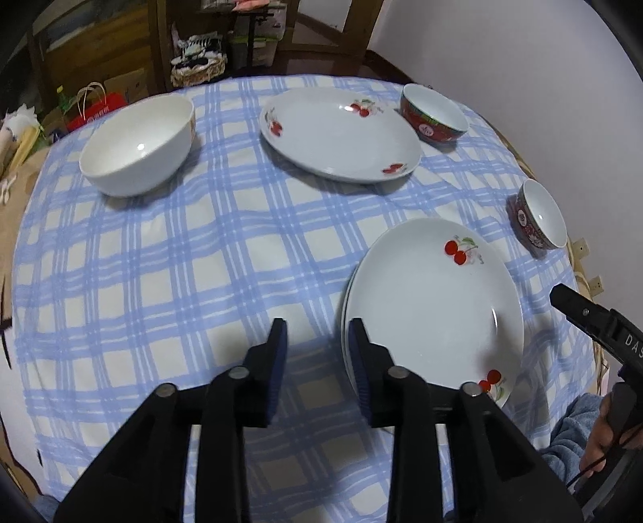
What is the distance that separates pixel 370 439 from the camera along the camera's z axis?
150 millimetres

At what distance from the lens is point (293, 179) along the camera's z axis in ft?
0.750

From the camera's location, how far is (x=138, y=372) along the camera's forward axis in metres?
0.139

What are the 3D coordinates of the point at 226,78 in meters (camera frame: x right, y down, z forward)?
(-0.441, -0.876, 0.882)

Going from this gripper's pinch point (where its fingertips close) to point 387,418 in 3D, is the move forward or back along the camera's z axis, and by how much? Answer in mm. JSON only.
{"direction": "back", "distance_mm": 65}

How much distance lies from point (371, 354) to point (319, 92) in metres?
0.331

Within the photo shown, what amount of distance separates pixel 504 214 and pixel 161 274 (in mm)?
417

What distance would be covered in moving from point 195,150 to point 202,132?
1.24 inches

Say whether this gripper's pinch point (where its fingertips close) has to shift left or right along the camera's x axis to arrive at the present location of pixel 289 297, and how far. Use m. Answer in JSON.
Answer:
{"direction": "left", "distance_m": 0.021}

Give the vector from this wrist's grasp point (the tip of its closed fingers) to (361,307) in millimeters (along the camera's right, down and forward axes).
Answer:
(30, -2, 42)

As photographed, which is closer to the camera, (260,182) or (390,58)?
(260,182)

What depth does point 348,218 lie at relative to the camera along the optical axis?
8.75 inches

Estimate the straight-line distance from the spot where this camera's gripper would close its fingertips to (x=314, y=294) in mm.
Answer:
59

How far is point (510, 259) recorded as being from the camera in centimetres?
22.9

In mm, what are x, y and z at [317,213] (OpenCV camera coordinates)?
(-1, -43, 219)

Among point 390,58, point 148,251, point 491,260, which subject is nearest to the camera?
point 148,251

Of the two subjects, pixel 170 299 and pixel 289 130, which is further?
pixel 289 130

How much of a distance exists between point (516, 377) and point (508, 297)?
0.082 meters

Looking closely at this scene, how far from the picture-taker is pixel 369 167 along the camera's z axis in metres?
0.259

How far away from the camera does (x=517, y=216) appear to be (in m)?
0.266

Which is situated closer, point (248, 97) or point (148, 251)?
point (148, 251)

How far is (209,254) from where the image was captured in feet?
0.614

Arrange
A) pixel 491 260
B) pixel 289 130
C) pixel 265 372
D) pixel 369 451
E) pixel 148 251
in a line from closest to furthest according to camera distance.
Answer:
1. pixel 265 372
2. pixel 369 451
3. pixel 148 251
4. pixel 491 260
5. pixel 289 130

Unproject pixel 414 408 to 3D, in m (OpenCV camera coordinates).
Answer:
(0.028, 0.043, 0.059)

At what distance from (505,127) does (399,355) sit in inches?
55.38

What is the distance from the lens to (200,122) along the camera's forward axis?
0.816ft

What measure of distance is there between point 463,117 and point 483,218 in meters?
0.184
